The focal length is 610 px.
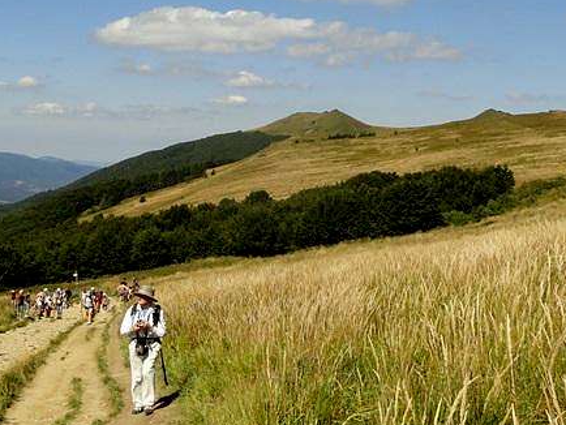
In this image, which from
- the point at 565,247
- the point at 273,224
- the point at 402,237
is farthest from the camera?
the point at 273,224

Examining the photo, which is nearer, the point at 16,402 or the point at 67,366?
the point at 16,402

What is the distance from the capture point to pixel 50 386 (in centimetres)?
1392

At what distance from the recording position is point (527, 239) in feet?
30.8

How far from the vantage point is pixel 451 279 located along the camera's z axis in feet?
25.1

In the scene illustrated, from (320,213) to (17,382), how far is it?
64.4 meters

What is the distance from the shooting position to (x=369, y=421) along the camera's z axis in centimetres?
459

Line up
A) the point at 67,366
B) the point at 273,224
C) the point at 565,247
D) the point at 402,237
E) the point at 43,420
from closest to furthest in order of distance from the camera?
the point at 565,247 → the point at 43,420 → the point at 67,366 → the point at 402,237 → the point at 273,224

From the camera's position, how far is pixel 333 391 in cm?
531

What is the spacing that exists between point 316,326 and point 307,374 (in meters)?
1.01

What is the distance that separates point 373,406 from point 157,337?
5987 mm

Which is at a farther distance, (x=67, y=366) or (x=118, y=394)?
(x=67, y=366)

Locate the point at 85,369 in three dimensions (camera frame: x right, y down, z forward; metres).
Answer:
(-4.97, 3.93, 15.55)

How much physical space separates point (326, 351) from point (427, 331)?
4.14 feet

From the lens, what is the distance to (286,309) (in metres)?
7.78

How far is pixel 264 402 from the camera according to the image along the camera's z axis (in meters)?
5.00

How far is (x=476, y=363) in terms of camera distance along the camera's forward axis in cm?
368

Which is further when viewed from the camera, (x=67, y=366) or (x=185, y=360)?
(x=67, y=366)

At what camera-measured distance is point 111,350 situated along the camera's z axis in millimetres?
18490

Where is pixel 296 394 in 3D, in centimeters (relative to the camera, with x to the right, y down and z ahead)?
(11, 151, 518)

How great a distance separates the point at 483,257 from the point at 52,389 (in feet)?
32.6

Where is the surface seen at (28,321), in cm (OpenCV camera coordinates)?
(-1347, 572, 3257)

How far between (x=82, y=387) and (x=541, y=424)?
1155 cm
